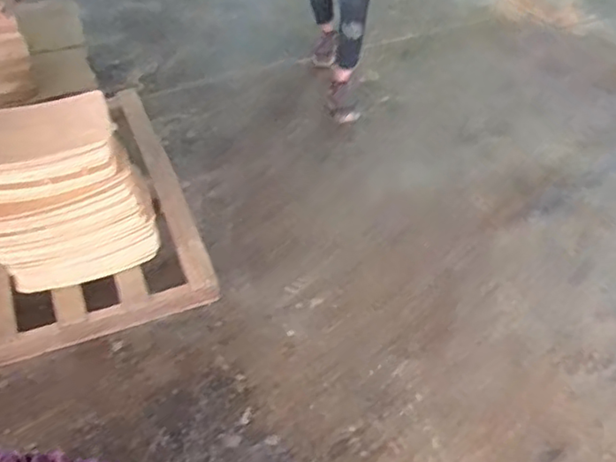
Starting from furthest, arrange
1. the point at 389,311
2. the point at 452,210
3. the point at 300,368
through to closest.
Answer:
the point at 452,210 > the point at 389,311 > the point at 300,368

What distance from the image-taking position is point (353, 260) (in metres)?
1.95

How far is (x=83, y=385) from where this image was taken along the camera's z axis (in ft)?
5.23

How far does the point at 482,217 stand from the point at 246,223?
2.630 ft

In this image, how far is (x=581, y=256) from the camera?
201.7cm

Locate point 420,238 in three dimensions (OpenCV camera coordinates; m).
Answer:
(0.364, 0.025, 2.029)

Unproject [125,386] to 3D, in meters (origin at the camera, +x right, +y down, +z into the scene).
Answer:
(-0.466, 0.395, 1.590)

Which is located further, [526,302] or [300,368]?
[526,302]

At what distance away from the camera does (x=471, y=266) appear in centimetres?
196.4

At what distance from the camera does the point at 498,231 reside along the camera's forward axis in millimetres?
2079

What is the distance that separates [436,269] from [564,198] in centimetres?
63.8

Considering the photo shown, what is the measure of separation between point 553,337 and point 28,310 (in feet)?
4.70

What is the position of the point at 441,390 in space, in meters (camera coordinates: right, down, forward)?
(0.346, 0.415, 1.648)

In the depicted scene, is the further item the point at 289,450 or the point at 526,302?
the point at 526,302

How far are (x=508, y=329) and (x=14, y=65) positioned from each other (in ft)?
6.05

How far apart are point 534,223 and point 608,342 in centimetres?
48.6

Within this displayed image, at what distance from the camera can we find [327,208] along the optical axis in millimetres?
2099

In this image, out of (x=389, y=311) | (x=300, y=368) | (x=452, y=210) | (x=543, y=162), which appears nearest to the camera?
(x=300, y=368)

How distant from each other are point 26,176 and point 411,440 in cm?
113.6

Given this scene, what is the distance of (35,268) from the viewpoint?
1576mm

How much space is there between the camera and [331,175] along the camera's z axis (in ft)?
7.36

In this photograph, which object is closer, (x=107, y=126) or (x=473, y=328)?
(x=107, y=126)

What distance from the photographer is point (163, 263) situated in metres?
1.95
